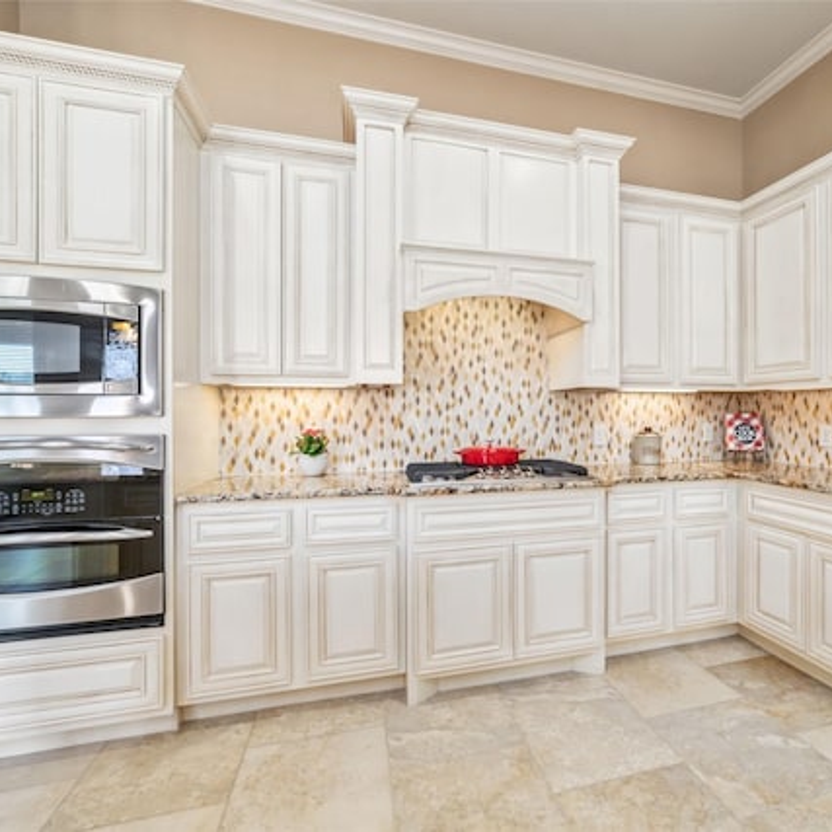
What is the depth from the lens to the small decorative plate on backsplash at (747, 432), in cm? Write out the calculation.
Edge pixels: (724, 432), (765, 432)
Physical size parallel to the image plane ≈ 25.8 cm
Size in the image = 765 - 724 = 41 px
Focal length ≈ 550 px
Depth = focal length · physical size / size in the image = 550 · 25.8 / 41 = 346.1 cm
